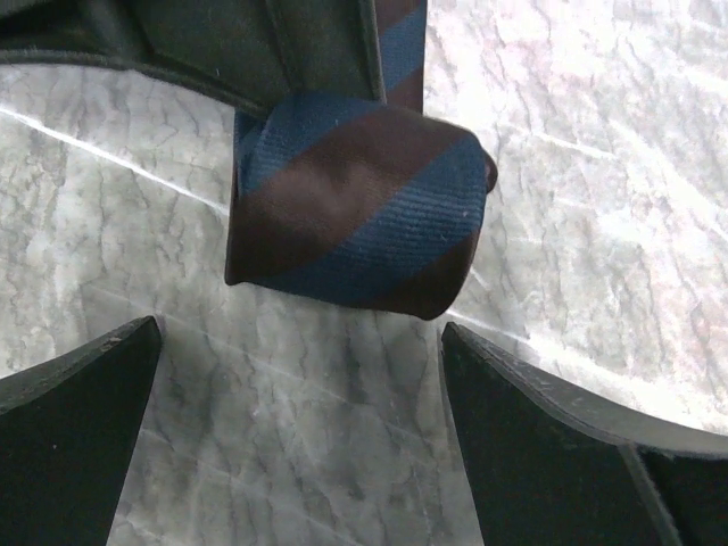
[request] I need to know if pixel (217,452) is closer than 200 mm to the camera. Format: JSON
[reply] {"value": true}
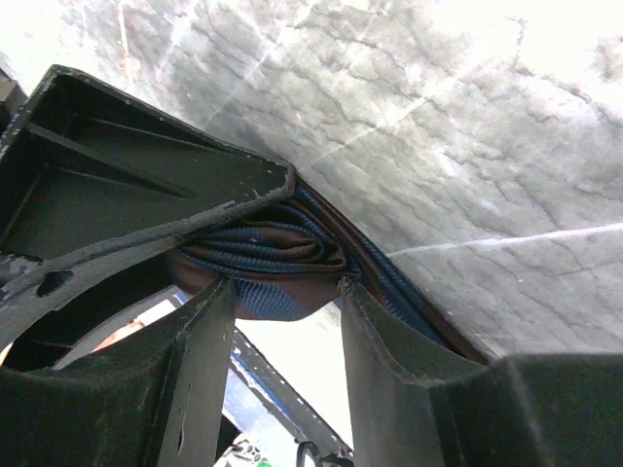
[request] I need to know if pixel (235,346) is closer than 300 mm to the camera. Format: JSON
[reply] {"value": false}
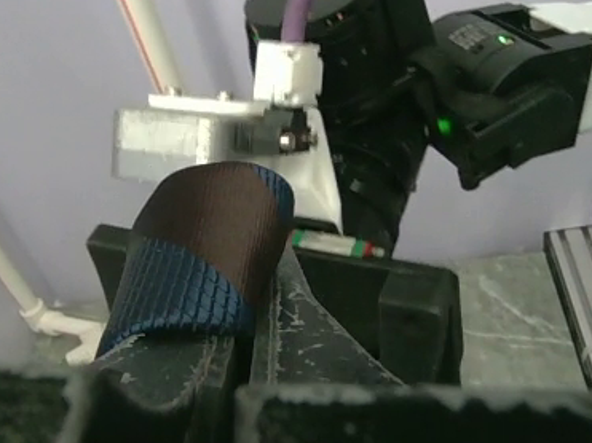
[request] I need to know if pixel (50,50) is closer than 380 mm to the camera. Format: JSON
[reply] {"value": false}
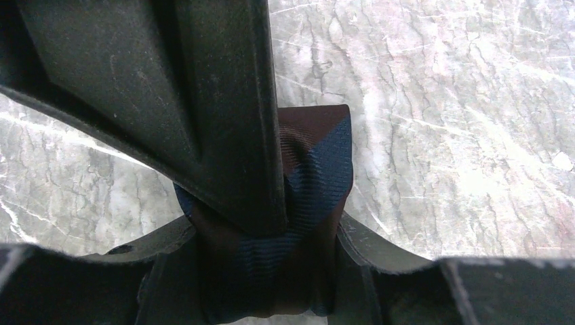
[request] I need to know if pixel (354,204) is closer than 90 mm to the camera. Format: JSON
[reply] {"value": false}
